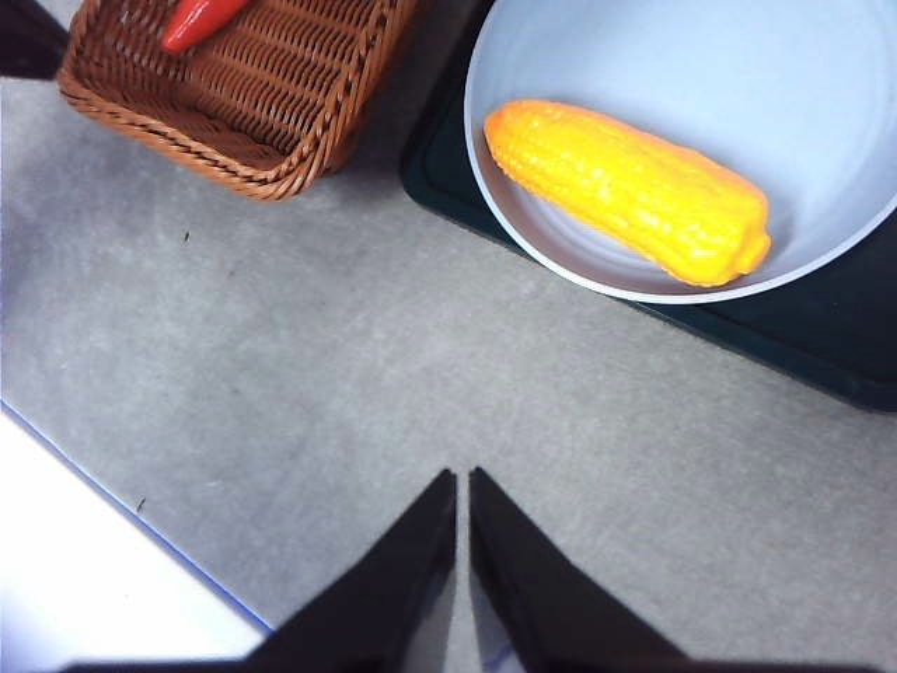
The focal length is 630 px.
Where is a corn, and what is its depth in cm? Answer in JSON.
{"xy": [670, 204], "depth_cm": 25.0}
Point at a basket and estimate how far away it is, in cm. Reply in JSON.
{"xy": [259, 108], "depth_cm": 36.4}
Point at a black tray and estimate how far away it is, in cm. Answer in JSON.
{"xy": [823, 328], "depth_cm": 26.3}
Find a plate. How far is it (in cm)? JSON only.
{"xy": [777, 87], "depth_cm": 28.5}
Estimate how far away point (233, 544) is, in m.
0.34
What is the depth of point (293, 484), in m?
0.33
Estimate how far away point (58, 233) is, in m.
0.42
